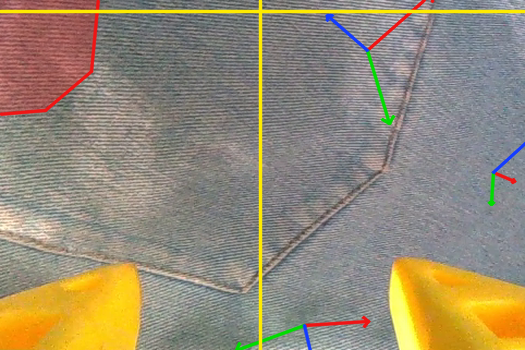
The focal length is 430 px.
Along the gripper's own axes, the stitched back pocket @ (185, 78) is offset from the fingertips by 0.027 meters to the left, 0.020 meters up and 0.076 meters forward.
